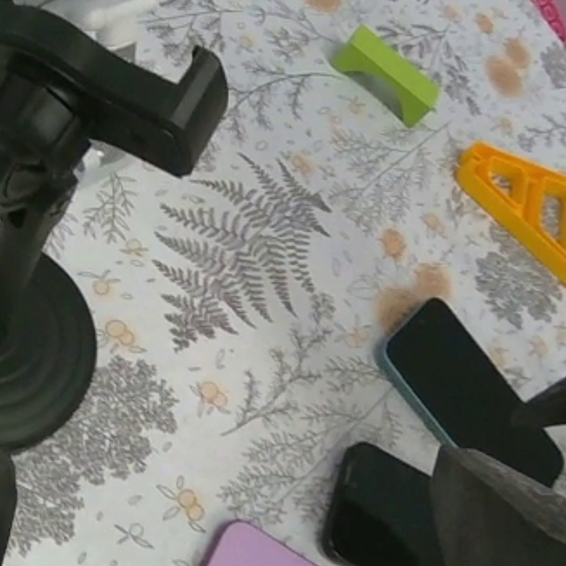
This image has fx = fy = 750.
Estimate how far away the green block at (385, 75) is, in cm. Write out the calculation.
Real size ~ 7.4 cm
Opposite edges: (347, 44), (429, 111)
Apparent size = sqrt((429 - 347)**2 + (111 - 44)**2) = 106 px
Depth = focal length * real size / apparent size = 750 * 7.4 / 106 = 52.4 cm
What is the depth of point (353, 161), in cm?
51.2
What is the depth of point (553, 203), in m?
0.595
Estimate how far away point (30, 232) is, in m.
0.243
